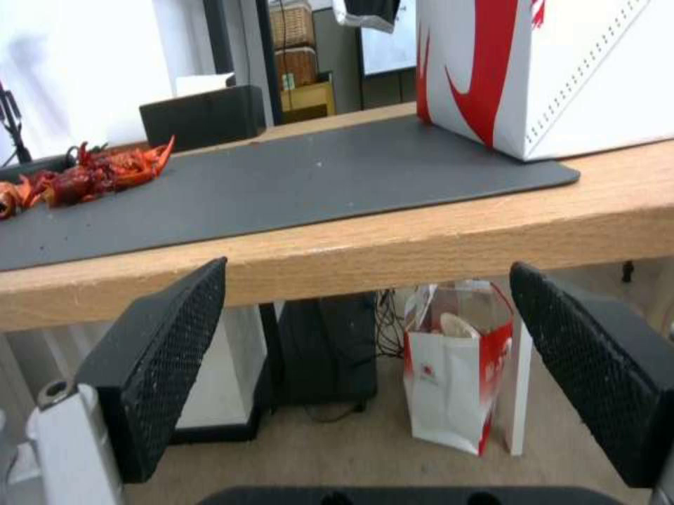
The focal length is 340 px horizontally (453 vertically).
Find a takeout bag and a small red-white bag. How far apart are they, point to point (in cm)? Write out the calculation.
Takeout bag: at (537, 79), depth: about 23.3 cm
Small red-white bag: at (460, 321), depth: about 105.0 cm
Difference across the image: about 34.1 cm
Depth difference = 105.0 - 23.3 = 81.7 cm
Straight-line distance = sqrt(difference across the image^2 + depth difference^2) = sqrt(34.1^2 + 81.7^2) = 88.5 cm
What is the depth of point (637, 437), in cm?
7.2
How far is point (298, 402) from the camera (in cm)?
124.3
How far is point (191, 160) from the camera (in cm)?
53.9
